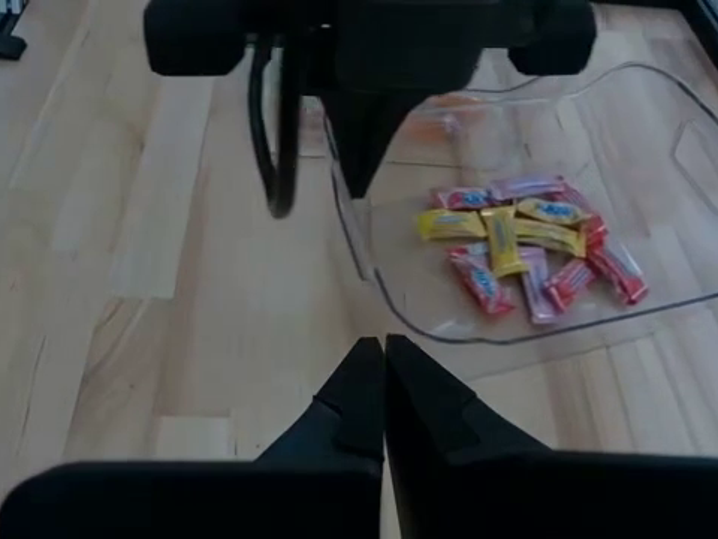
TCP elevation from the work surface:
7.7 in
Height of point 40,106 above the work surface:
0.0 in
